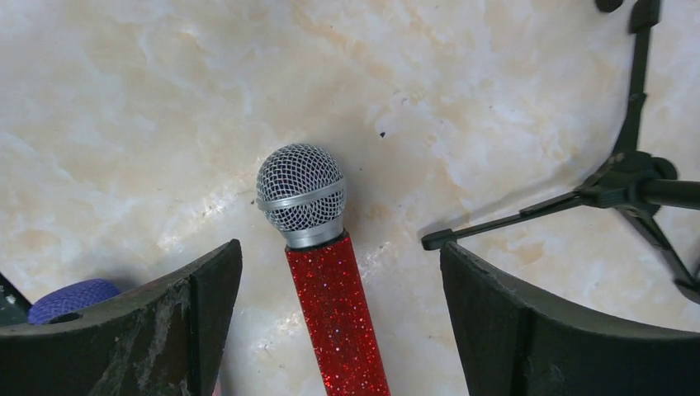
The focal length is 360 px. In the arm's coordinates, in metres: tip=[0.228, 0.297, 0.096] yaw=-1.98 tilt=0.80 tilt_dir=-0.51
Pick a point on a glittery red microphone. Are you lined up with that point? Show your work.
Glittery red microphone: pixel (300, 175)
Spot straight below the gripper: (333, 231)
Offset right in the image: about -0.018 m
Offset up in the image: about 0.031 m
Image right, in the arm's axes = (cos(yaw), sin(yaw)) = (cos(-1.98), sin(-1.98)) = (-0.398, -0.917)
Image up, in the arm's axes = (-sin(yaw), cos(yaw)) = (0.917, -0.398)
Move = offset right * image right + offset up * image up = -0.018 * (-0.398, -0.917) + 0.031 * (0.917, -0.398) = (0.036, 0.004) m
New position = tip + move = (0.228, 0.297) + (0.036, 0.004) = (0.264, 0.301) m
Length of the move = sqrt(0.036^2 + 0.004^2) = 0.036 m
Lined up (within 0.02 m)? 0.036 >= 0.02, so no
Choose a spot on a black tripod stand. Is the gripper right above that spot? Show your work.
Black tripod stand: pixel (633, 185)
Spot straight below the gripper: (333, 231)
Offset right in the image: about 0.170 m
Offset up in the image: about 0.026 m
Image right, in the arm's axes = (cos(yaw), sin(yaw)) = (cos(-1.98), sin(-1.98)) = (-0.398, -0.917)
Image up, in the arm's axes = (-sin(yaw), cos(yaw)) = (0.917, -0.398)
Move = offset right * image right + offset up * image up = 0.170 * (-0.398, -0.917) + 0.026 * (0.917, -0.398) = (-0.044, -0.166) m
New position = tip + move = (0.228, 0.297) + (-0.044, -0.166) = (0.184, 0.131) m
Length of the move = sqrt((-0.044)^2 + (-0.166)^2) = 0.172 m
Lined up (within 0.02 m)? 0.172 >= 0.02, so no
